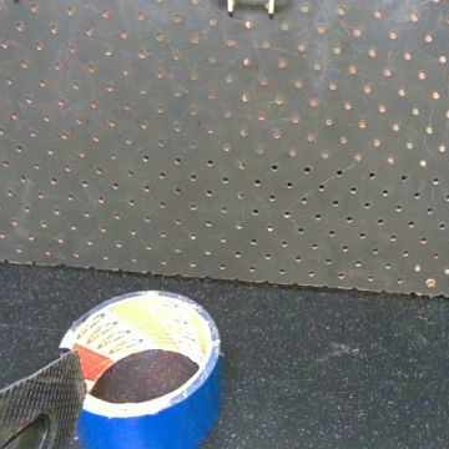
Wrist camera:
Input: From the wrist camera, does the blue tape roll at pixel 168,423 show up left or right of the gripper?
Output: Left.
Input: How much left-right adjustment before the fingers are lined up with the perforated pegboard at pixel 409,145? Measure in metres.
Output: Right 0.098 m.
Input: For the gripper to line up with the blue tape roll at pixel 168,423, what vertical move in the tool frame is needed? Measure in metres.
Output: Down 0.111 m.
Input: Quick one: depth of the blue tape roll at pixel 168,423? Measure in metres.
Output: 0.207 m.
